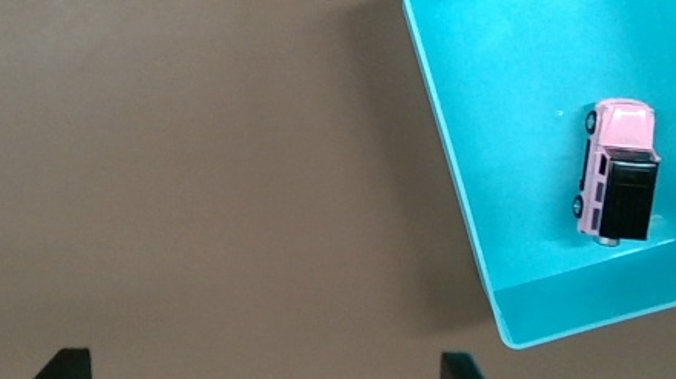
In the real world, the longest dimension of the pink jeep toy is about 13 centimeters.
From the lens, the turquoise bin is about 54 centimeters away.
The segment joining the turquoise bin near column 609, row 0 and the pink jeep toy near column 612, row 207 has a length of 19 centimeters.
